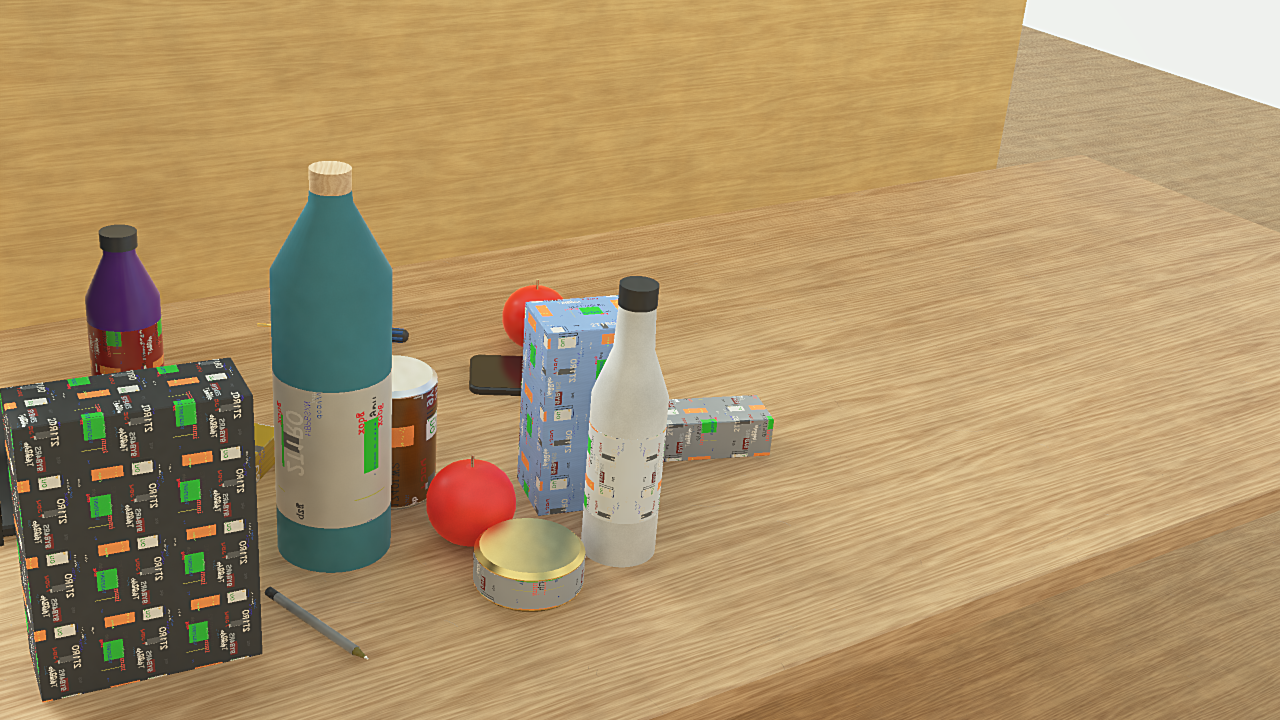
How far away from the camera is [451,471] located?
3.961 ft

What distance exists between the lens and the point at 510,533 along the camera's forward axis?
3.885 feet

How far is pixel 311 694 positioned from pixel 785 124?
53.55 inches

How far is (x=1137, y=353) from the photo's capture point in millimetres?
1672

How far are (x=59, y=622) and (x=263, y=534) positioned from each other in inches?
9.36

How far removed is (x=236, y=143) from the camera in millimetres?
1755

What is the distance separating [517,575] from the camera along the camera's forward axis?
1.137 meters

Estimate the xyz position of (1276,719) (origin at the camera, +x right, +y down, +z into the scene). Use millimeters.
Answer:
(941, 532, 2274)

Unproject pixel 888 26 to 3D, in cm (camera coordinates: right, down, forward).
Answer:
(36.2, -48.6, 224.1)

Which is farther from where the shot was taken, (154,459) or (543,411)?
(543,411)

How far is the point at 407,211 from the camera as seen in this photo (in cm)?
191.6

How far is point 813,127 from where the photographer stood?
223.9 centimetres

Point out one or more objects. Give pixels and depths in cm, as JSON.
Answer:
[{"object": "bottle", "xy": [626, 436], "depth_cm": 116.6}]

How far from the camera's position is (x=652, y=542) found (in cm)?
122.6

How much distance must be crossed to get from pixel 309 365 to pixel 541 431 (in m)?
0.218

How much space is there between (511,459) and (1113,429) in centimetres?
59.4

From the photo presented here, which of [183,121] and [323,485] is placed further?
[183,121]

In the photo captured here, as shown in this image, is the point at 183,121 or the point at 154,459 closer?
the point at 154,459
